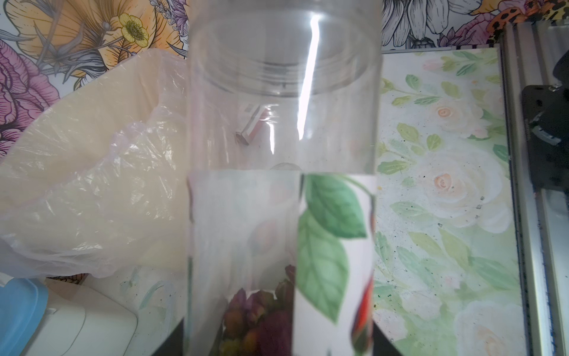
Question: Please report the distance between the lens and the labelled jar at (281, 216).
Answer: roughly 5.8 centimeters

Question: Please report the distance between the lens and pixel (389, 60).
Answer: roughly 52.0 centimeters

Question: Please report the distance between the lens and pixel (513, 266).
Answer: roughly 25.2 centimeters

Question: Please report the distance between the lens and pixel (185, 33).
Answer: roughly 58.2 centimeters

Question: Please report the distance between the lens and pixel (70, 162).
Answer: roughly 27.5 centimeters

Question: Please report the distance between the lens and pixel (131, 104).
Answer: roughly 31.1 centimeters

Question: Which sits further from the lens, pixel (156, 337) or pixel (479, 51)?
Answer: pixel (479, 51)

